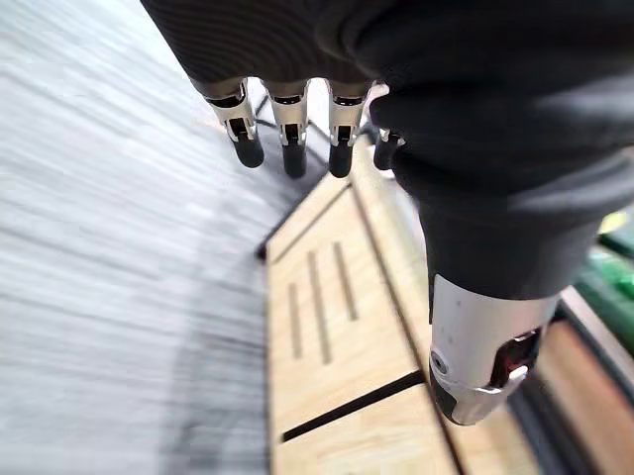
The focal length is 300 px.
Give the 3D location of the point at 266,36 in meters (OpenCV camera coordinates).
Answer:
(-0.014, -0.050, 0.071)

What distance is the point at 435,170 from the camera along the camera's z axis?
0.067 m

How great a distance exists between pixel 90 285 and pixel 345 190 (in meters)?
0.688

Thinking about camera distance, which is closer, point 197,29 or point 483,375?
point 197,29

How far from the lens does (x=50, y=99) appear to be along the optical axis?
92.5 cm

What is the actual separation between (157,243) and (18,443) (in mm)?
525

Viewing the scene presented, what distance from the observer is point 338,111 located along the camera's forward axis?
0.431 ft

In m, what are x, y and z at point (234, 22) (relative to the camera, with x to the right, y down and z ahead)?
(-0.020, -0.050, 0.067)

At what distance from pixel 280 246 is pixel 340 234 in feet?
1.311

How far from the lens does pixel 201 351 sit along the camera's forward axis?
0.783 m

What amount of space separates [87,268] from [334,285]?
23.52 inches

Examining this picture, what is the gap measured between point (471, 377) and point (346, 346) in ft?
1.881

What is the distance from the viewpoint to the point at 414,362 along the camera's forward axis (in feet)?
1.626

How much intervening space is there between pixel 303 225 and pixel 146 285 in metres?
0.502

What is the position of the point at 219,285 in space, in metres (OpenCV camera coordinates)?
(-0.335, 0.123, 0.948)

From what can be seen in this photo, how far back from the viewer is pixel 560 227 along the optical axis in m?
0.061

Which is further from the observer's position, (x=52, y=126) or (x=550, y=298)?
(x=52, y=126)

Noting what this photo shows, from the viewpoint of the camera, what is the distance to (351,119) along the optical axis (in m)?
0.137

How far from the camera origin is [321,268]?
0.836 meters

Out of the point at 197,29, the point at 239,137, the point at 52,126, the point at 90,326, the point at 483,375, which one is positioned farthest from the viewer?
the point at 52,126

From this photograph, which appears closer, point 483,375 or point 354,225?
point 483,375

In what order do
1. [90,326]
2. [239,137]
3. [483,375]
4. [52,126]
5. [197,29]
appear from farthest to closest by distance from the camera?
[52,126], [90,326], [239,137], [483,375], [197,29]

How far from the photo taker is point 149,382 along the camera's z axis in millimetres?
668
